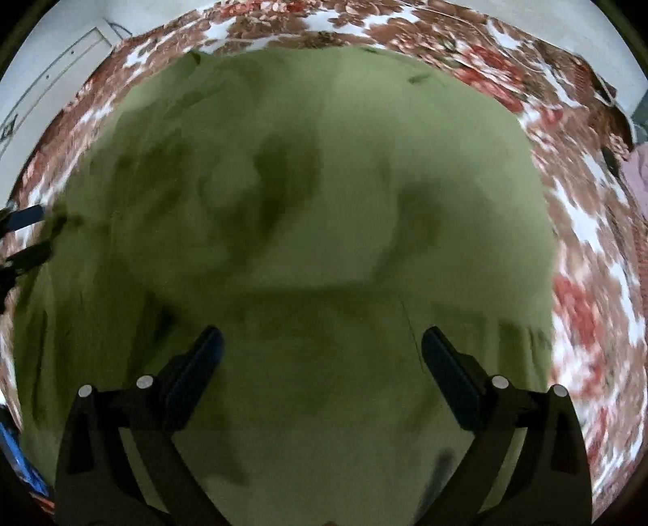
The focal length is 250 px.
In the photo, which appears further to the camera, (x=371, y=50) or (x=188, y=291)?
(x=371, y=50)

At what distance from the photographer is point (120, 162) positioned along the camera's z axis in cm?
21.7

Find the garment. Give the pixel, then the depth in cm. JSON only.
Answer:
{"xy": [324, 202], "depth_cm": 18.9}

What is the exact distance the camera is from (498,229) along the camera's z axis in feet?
0.59

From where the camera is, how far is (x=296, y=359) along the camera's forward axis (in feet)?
0.51

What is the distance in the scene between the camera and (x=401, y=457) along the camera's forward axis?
12.5 centimetres

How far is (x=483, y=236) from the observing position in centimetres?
17.8

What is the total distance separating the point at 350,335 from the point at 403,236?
83mm

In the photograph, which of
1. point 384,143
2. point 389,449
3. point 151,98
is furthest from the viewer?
point 151,98

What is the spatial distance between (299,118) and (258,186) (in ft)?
0.27

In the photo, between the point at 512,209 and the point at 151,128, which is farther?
the point at 151,128

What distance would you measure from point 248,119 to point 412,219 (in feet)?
0.58

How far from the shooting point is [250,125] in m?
0.20

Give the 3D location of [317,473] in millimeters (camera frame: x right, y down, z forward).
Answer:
(-4, 139, 123)

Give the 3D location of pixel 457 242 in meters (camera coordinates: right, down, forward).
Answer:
(0.105, -0.017, 0.179)

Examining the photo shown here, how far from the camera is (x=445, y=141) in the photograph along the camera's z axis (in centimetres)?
20.6

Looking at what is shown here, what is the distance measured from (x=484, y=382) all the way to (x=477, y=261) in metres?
0.13

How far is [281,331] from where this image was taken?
0.16 m
